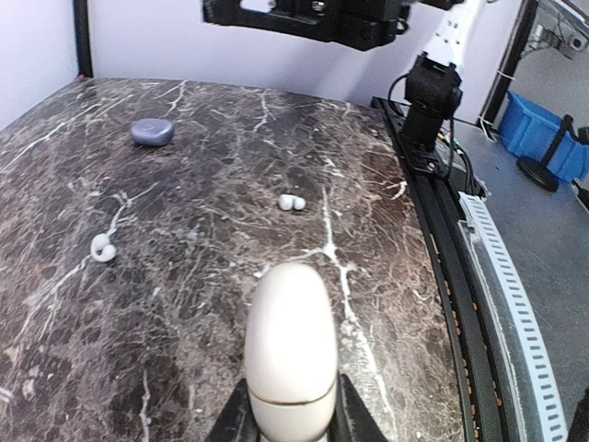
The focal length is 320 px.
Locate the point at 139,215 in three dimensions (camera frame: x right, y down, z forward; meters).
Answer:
(-0.151, -0.008, 0.300)

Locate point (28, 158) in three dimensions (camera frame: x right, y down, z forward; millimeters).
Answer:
(-376, -92, 345)

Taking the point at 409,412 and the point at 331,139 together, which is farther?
the point at 331,139

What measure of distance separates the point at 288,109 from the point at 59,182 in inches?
15.25

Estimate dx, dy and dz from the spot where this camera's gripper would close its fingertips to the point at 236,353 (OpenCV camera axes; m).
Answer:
(-0.039, 0.041, 0.123)

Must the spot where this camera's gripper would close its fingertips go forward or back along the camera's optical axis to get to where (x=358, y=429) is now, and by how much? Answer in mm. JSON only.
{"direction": "back", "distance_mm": 31}

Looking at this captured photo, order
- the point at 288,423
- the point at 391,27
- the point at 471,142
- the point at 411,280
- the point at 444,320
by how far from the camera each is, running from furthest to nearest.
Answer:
the point at 471,142 > the point at 411,280 > the point at 444,320 > the point at 391,27 > the point at 288,423

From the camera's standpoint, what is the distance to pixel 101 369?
0.184m

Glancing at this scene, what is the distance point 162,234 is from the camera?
0.287m

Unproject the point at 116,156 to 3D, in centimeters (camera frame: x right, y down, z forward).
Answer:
(-22.6, -8.8, 37.1)

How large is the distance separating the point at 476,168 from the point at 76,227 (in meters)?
0.595

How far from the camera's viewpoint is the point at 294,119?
0.507m

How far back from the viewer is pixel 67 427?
0.479ft

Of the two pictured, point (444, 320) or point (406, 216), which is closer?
point (444, 320)

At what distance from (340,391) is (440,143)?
0.543m

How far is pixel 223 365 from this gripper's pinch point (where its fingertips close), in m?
0.132

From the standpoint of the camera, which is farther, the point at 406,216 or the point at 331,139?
the point at 331,139

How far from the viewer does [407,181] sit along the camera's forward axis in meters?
0.415

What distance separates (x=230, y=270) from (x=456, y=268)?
234 mm

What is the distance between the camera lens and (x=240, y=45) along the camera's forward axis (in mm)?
610

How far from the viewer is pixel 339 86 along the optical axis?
2.152 ft

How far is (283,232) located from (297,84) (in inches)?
18.66

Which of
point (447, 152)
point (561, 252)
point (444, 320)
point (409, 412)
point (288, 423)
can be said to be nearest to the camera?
point (288, 423)

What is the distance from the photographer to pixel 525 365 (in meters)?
0.220

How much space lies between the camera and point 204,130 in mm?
444

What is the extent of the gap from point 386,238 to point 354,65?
0.464 m

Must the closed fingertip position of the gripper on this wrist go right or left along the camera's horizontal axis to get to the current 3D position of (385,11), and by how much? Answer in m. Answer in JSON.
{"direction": "right", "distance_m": 0.053}
